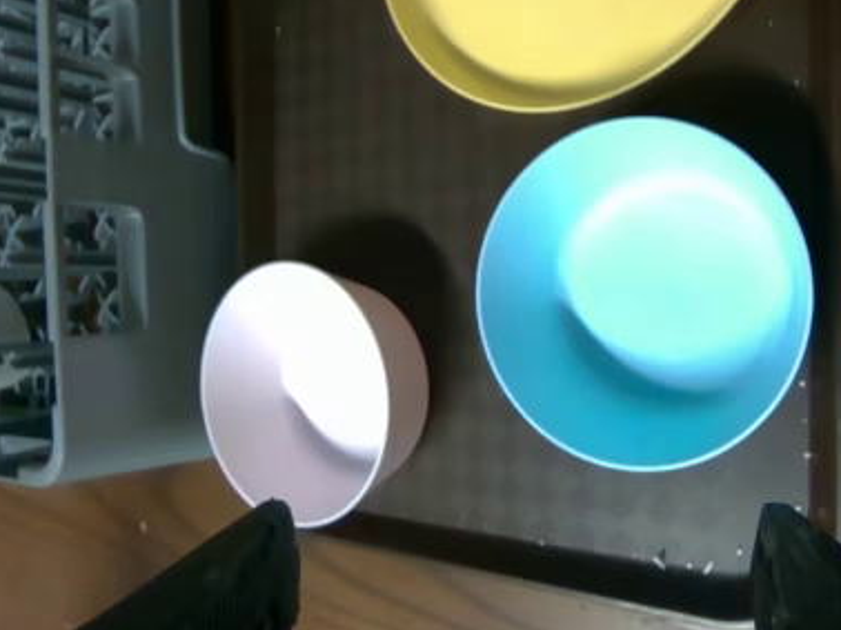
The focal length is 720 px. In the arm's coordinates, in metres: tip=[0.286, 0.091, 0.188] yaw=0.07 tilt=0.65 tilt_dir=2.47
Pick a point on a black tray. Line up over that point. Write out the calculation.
Black tray: pixel (392, 159)
Going straight down, the gripper lands at: (757, 407)
Offset right in the picture ~ -0.179 m
Offset up in the picture ~ 0.102 m
Picture right, in the arm's axes = (cos(yaw), sin(yaw)) = (cos(0.07), sin(0.07)) = (0.998, 0.070)
Picture up, in the arm's axes = (-sin(yaw), cos(yaw)) = (-0.070, 0.998)
Move = offset right * picture right + offset up * picture up = -0.179 * (0.998, 0.070) + 0.102 * (-0.070, 0.998) = (-0.186, 0.089) m
Target = tip + move = (0.286, 0.091) + (-0.186, 0.089) = (0.100, 0.180) m
Distance to move = sqrt((-0.186)**2 + 0.089**2) = 0.206 m
Lined up before moving (within 0.02 m)? 0.206 >= 0.02, so no
